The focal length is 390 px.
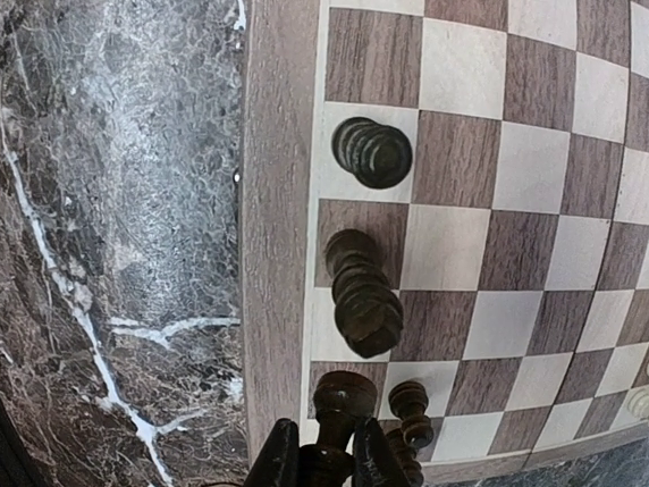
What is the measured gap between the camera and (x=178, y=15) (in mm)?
124

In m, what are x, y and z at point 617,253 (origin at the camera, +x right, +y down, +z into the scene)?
(0.124, 0.005, 0.133)

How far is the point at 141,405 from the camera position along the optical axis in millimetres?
178

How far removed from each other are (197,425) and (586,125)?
22.4cm

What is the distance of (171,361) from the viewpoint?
169mm

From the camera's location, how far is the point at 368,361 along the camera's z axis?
0.142 m

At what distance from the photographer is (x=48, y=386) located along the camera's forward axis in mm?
175

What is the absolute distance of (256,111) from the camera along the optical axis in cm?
11.4

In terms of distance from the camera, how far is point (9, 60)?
12.2 cm

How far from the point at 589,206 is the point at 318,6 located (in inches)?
4.78

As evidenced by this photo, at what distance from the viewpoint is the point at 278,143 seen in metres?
0.118

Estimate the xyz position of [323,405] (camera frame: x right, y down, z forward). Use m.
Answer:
(0.000, 0.042, 0.094)

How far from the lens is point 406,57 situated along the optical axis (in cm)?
11.0

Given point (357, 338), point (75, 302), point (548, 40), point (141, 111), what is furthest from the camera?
point (75, 302)

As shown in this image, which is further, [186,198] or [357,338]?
[186,198]

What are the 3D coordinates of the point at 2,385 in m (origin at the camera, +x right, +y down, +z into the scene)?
(-0.202, 0.090, 0.175)

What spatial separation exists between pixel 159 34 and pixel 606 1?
0.570 ft

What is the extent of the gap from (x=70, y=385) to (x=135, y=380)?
46 mm

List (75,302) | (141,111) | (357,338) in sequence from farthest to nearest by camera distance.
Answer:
(75,302)
(141,111)
(357,338)

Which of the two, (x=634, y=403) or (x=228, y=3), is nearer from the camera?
(x=228, y=3)

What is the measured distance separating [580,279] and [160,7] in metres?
0.199

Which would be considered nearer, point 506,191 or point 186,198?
point 506,191

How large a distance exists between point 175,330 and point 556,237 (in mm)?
164
